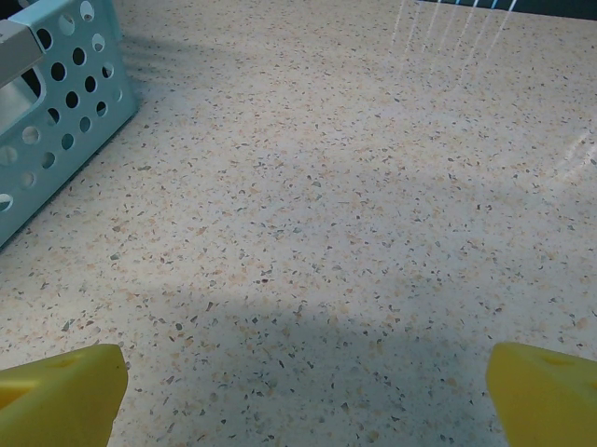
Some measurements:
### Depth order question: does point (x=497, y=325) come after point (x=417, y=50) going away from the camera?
No

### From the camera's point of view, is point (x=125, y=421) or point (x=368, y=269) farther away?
Point (x=368, y=269)

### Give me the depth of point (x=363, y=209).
20.3 centimetres

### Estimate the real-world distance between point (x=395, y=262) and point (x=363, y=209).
3.6 centimetres

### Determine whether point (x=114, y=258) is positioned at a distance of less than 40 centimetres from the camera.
Yes

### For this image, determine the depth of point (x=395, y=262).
18.4 centimetres

